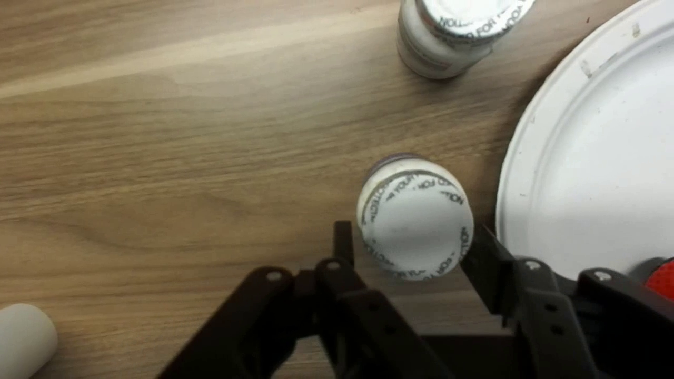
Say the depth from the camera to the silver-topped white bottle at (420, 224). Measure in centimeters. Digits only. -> 14.2
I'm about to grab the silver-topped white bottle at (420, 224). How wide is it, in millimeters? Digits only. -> 46
